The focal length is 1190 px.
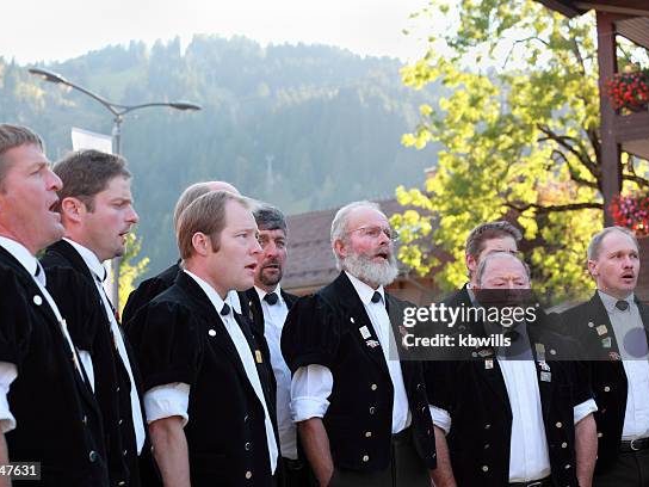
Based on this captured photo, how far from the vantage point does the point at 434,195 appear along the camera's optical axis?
30.7 meters

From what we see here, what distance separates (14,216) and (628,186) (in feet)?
93.8

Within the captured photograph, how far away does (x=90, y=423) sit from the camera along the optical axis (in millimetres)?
4011

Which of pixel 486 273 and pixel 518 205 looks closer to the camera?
pixel 486 273

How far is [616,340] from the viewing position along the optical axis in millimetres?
7408

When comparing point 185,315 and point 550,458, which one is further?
point 550,458

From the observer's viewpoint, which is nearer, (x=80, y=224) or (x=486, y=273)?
(x=80, y=224)

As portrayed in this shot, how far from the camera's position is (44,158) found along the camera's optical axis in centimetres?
412

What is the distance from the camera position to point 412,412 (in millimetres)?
6473

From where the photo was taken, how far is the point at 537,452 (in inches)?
265

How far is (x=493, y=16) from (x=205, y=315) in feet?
82.9

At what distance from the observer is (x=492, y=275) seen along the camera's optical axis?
6.88m

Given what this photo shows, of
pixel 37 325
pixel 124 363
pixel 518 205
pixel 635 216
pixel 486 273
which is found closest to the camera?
pixel 37 325

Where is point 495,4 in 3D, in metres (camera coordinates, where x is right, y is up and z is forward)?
(4.23, 5.91, 29.43)

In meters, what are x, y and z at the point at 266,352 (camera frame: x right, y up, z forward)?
(-0.29, -0.55, 6.03)

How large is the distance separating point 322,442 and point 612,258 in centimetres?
238

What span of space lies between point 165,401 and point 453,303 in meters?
2.55

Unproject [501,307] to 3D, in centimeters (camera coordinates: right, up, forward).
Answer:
(103, -37, 696)

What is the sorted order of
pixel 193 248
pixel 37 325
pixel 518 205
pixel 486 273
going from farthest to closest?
pixel 518 205 → pixel 486 273 → pixel 193 248 → pixel 37 325

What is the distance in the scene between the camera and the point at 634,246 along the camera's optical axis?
24.7 ft

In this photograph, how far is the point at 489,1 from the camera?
2936 centimetres

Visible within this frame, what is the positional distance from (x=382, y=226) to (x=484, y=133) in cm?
2281

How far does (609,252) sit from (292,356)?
2309 mm
